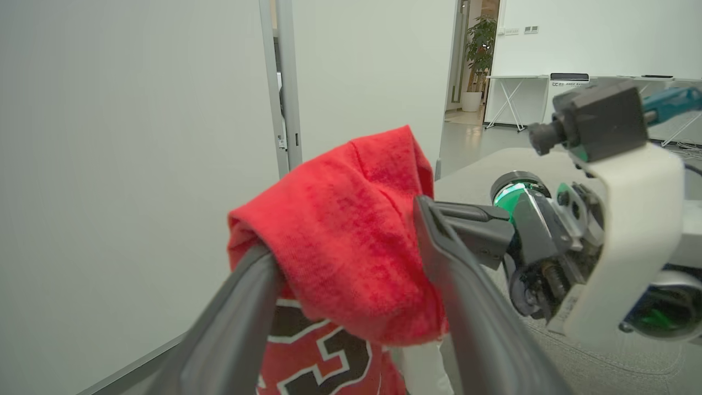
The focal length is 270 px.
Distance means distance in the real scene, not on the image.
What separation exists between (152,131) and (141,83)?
8.7cm

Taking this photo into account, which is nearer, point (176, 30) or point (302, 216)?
point (302, 216)

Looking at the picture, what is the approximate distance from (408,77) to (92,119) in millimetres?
991

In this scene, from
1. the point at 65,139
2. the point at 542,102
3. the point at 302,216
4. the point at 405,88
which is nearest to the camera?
the point at 302,216

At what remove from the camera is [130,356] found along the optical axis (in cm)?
56.2

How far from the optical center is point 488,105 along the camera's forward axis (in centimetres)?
366.1

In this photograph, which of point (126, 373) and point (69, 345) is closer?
point (69, 345)

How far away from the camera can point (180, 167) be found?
55.0 cm

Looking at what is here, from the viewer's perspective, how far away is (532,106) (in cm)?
330.4

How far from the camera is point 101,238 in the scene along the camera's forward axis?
0.478 meters

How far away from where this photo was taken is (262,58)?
0.624 metres

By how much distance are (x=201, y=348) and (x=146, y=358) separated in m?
0.760

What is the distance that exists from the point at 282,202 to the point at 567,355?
0.425 metres

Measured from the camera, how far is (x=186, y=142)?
0.548 m

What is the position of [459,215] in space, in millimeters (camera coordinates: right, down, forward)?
(65, 11, 163)

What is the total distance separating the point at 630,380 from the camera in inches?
11.53

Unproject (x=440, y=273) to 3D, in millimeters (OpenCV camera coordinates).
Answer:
(26, 22, 79)
